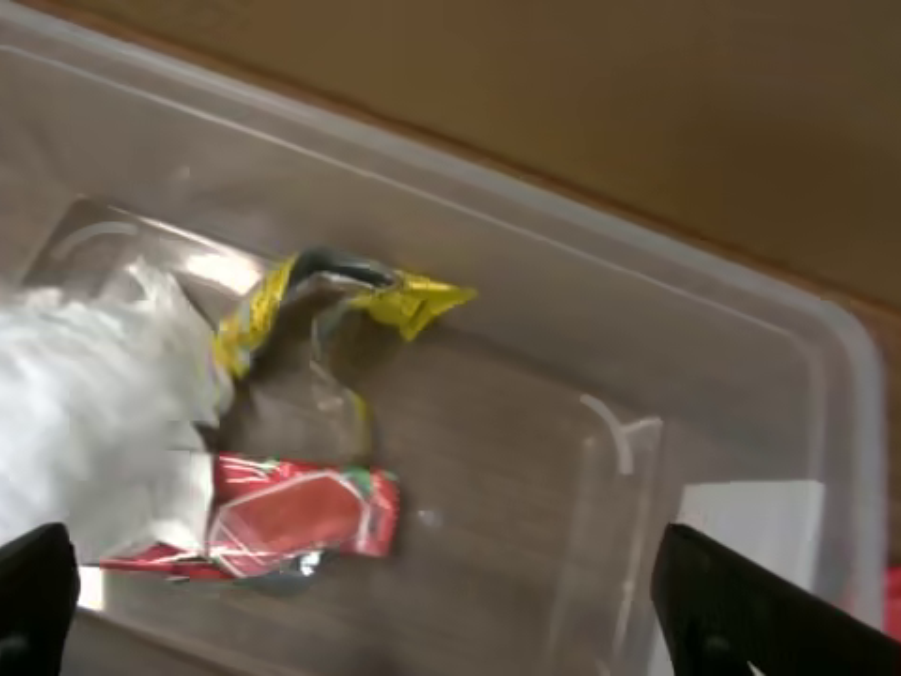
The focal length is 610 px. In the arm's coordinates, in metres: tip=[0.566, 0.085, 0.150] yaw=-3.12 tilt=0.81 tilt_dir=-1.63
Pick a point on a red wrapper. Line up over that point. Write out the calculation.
Red wrapper: at (297, 522)
Where the gripper would land: (334, 560)
Gap right in the image ≈ -0.015 m
Gap up in the image ≈ 0.013 m
Image right, in the arm's axes = (cos(yaw), sin(yaw)) = (cos(-3.12), sin(-3.12)) = (-1.000, -0.022)
Image up, in the arm's axes = (-sin(yaw), cos(yaw)) = (0.022, -1.000)
Move = gap right × image right + gap up × image up = -0.015 × (-1.000, -0.022) + 0.013 × (0.022, -1.000) = (0.015, -0.013) m
Target = tip + move = (0.566, 0.085) + (0.015, -0.013) = (0.581, 0.072) m
Length of the move = √(0.015² + (-0.013)²) = 0.01985 m
Lined up to begin with (within 0.02 m)? 0.01985 < 0.02, so yes
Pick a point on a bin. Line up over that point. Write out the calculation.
Bin: at (746, 378)
Where the gripper would land: (334, 560)
Gap right in the image ≈ 0.141 m
Gap up in the image ≈ 0.060 m
Image right, in the arm's axes = (cos(yaw), sin(yaw)) = (cos(-3.12), sin(-3.12)) = (-1.000, -0.022)
Image up, in the arm's axes = (-sin(yaw), cos(yaw)) = (0.022, -1.000)
Move = gap right × image right + gap up × image up = 0.141 × (-1.000, -0.022) + 0.060 × (0.022, -1.000) = (-0.140, -0.063) m
Target = tip + move = (0.566, 0.085) + (-0.140, -0.063) = (0.426, 0.022) m
Length of the move = √((-0.140)² + (-0.063)²) = 0.154 m
Lined up to begin with (within 0.02 m)? 0.154 ≥ 0.02, so no
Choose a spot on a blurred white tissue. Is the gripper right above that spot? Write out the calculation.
Blurred white tissue: at (34, 442)
Where the gripper would land: (334, 560)
Gap right in the image ≈ -0.098 m
Gap up in the image ≈ 0.034 m
Image right, in the arm's axes = (cos(yaw), sin(yaw)) = (cos(-3.12), sin(-3.12)) = (-1.000, -0.022)
Image up, in the arm's axes = (-sin(yaw), cos(yaw)) = (0.022, -1.000)
Move = gap right × image right + gap up × image up = -0.098 × (-1.000, -0.022) + 0.034 × (0.022, -1.000) = (0.099, -0.032) m
Target = tip + move = (0.566, 0.085) + (0.099, -0.032) = (0.665, 0.053) m
Length of the move = √(0.099² + (-0.032)²) = 0.104 m
Lined up (within 0.02 m)? 0.104 ≥ 0.02, so no
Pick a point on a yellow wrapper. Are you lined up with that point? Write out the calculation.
Yellow wrapper: at (412, 303)
Where the gripper would land: (334, 560)
Gap right in the image ≈ 0.027 m
Gap up in the image ≈ 0.096 m
Image right, in the arm's axes = (cos(yaw), sin(yaw)) = (cos(-3.12), sin(-3.12)) = (-1.000, -0.022)
Image up, in the arm's axes = (-sin(yaw), cos(yaw)) = (0.022, -1.000)
Move = gap right × image right + gap up × image up = 0.027 × (-1.000, -0.022) + 0.096 × (0.022, -1.000) = (-0.025, -0.097) m
Target = tip + move = (0.566, 0.085) + (-0.025, -0.097) = (0.541, -0.012) m
Length of the move = √((-0.025)² + (-0.097)²) = 0.100 m
Lined up (within 0.02 m)? 0.100 ≥ 0.02, so no
